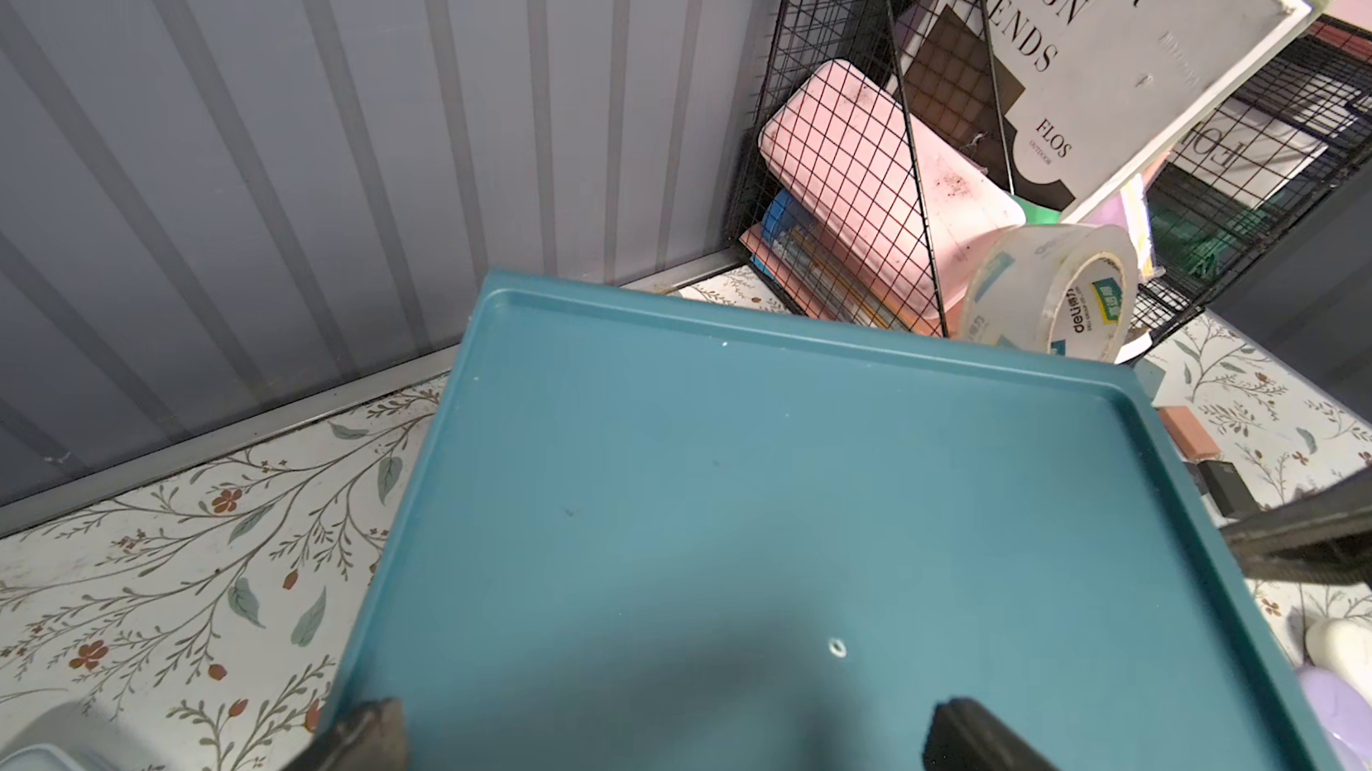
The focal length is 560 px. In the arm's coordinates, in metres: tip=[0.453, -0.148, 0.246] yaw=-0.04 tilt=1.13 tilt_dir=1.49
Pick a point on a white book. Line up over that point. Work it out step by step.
White book: pixel (1136, 11)
Going straight down, the gripper lands at: (655, 734)
Gap right in the image ~ 0.255 m
Gap up in the image ~ 0.317 m
Image right, in the arm's axes = (cos(yaw), sin(yaw)) = (cos(-0.04), sin(-0.04)) = (0.999, -0.040)
Image up, in the arm's axes = (-sin(yaw), cos(yaw)) = (0.040, 0.999)
Move = gap right * image right + gap up * image up = 0.255 * (0.999, -0.040) + 0.317 * (0.040, 0.999) = (0.267, 0.306) m
New position = tip + move = (0.453, -0.148) + (0.267, 0.306) = (0.720, 0.158) m
Length of the move = sqrt(0.267**2 + 0.306**2) = 0.406 m
Lined up before moving (within 0.02 m)? 0.406 >= 0.02, so no
